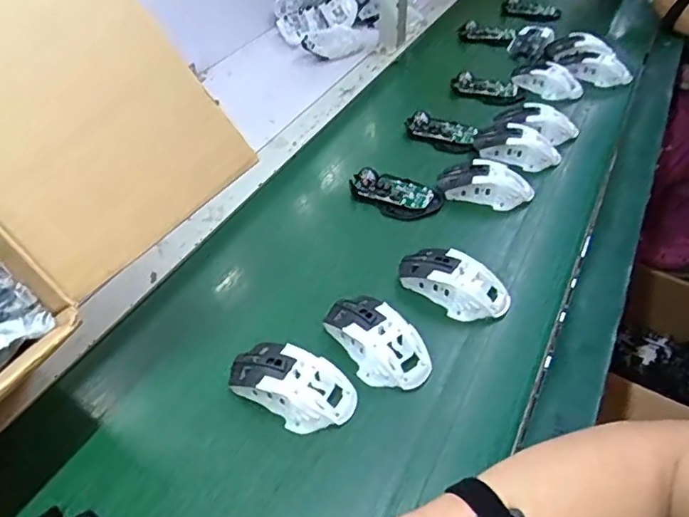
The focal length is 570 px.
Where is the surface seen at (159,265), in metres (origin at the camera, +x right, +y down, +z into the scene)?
(-0.208, 0.008, 0.641)

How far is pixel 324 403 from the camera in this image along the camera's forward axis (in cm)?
48.0

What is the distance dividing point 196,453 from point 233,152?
248mm

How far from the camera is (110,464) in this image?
1.557 feet

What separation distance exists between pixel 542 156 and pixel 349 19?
501mm

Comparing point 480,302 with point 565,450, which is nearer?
point 565,450

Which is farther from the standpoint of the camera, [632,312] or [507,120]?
[632,312]

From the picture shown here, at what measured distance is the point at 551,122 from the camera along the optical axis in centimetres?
77.8

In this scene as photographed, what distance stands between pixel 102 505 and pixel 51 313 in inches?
6.08

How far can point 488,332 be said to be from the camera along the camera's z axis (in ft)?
1.827

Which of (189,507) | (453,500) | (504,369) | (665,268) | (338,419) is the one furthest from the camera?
(665,268)

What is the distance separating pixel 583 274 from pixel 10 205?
53.6cm

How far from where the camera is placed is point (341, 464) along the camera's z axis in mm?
453

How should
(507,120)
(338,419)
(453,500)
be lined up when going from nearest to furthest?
(453,500) → (338,419) → (507,120)

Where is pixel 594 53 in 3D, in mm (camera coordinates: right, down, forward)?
(392, -321, 896)

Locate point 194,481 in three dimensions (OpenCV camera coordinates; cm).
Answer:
(-11.8, 17.6, 45.1)

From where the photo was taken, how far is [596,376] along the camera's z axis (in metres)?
0.521

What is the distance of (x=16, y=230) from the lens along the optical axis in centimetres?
39.4

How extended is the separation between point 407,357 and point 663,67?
2.350 ft

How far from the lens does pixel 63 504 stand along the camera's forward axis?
0.440m

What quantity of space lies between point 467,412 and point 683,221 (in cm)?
109.0

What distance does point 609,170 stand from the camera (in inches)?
29.50

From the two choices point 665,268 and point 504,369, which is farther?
point 665,268
